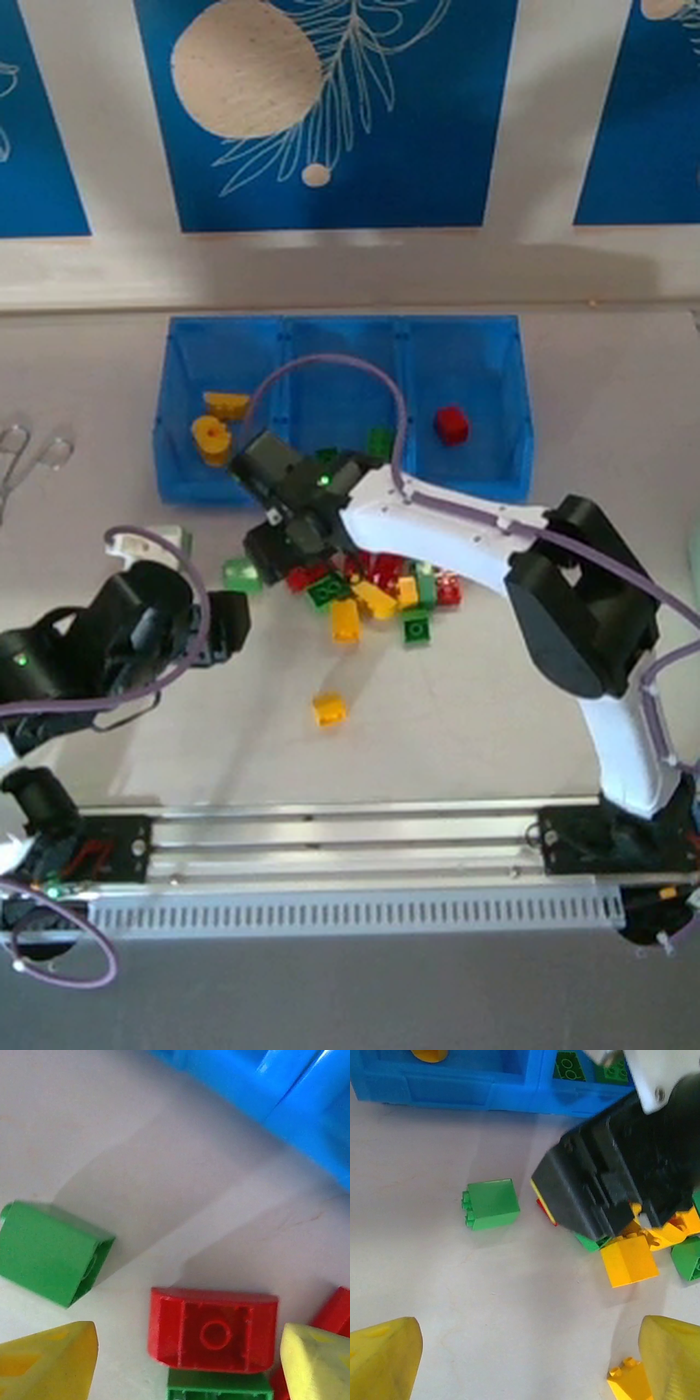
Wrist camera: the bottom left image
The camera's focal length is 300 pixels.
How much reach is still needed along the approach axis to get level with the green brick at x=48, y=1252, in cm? roughly 3 centimetres
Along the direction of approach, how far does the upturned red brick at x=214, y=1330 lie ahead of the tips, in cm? roughly 3 centimetres
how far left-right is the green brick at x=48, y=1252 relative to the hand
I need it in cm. 6 centimetres to the left
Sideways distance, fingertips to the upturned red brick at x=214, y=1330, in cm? 1 centimetre to the right
